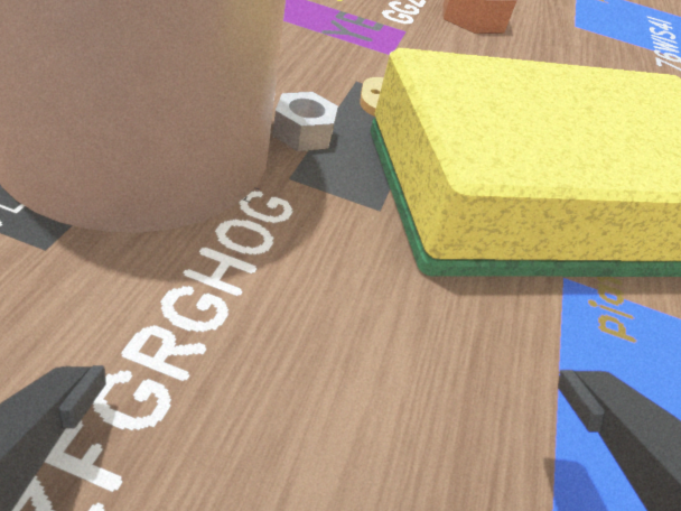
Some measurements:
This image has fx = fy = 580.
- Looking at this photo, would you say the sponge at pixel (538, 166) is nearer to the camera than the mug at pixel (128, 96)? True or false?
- False
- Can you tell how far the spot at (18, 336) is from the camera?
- 0.124m
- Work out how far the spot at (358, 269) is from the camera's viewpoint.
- 0.158m
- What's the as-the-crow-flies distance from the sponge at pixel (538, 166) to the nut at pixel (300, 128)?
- 0.074m
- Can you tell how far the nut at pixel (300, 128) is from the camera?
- 0.184m
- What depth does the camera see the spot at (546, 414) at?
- 0.136m
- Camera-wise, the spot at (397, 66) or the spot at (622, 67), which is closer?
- The spot at (397, 66)
